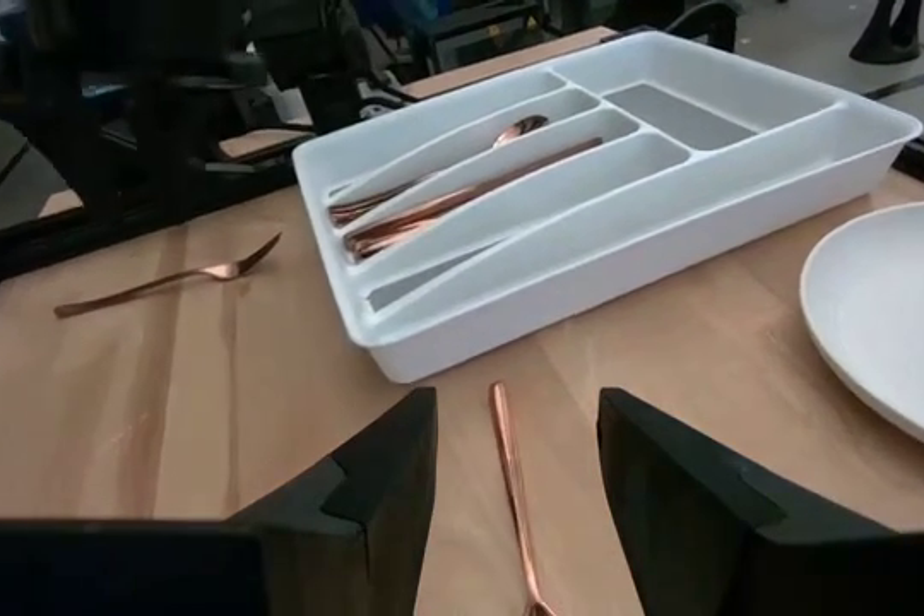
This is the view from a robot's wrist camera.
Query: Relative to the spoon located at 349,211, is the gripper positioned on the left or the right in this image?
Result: right
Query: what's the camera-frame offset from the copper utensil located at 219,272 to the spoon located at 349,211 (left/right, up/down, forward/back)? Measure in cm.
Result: right by 10.8 cm / up by 5.2 cm / forward by 0.3 cm
